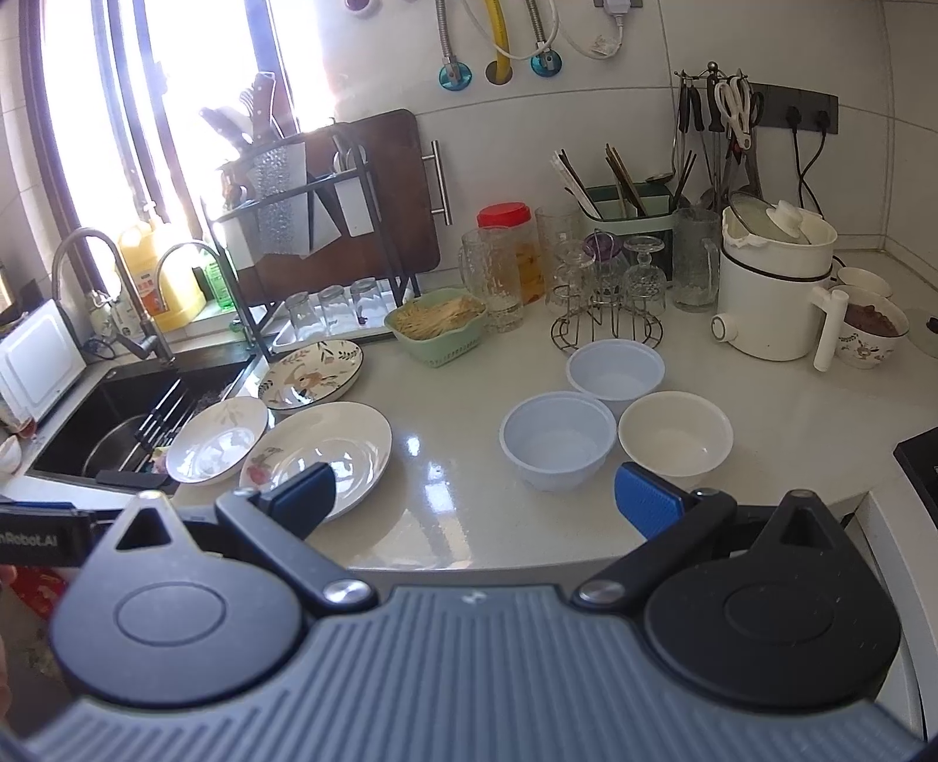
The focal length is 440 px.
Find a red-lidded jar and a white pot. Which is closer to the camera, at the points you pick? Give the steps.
Red-lidded jar: at (513, 215), depth ~ 68.7 cm
White pot: at (770, 316), depth ~ 47.1 cm
Depths: 47.1 < 68.7
Closer: white pot
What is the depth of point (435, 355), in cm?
62.1
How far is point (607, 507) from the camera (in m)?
0.391
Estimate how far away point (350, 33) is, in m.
0.583
